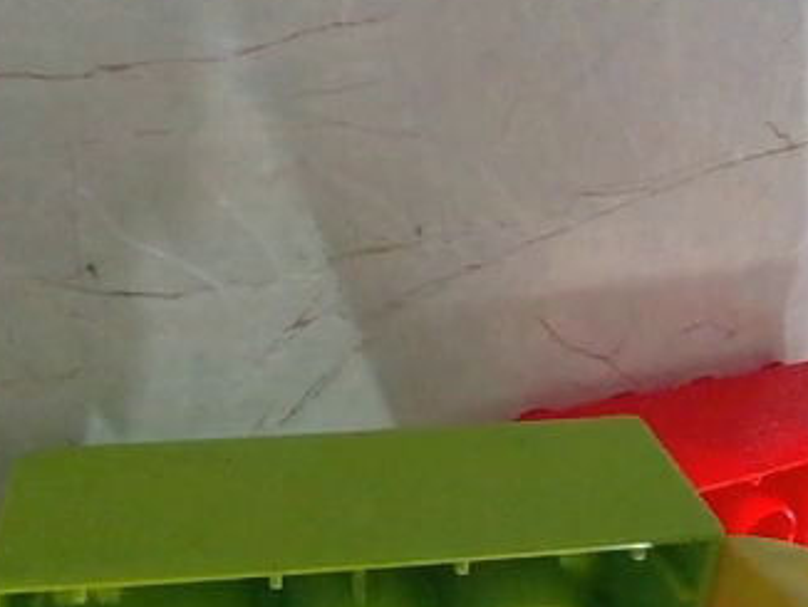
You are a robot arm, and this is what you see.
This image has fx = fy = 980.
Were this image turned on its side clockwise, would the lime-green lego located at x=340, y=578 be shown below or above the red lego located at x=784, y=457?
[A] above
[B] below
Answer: A
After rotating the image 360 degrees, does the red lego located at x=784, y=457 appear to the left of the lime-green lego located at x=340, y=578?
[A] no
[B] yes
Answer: A
